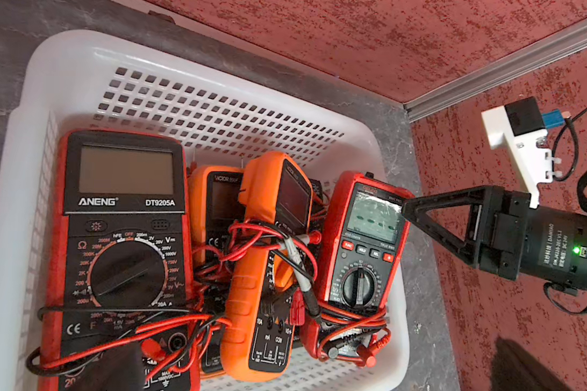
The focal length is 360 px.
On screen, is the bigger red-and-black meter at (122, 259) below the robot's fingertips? No.
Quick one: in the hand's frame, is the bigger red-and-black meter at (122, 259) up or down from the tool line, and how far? For the arm to point straight at the bigger red-and-black meter at (122, 259), its up/down shift in the gripper's own frame is 7.9 cm down.
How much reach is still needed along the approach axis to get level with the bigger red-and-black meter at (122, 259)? 12.3 cm or so.
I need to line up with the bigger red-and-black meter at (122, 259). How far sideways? Roughly 12.7 cm left for the bigger red-and-black meter at (122, 259).
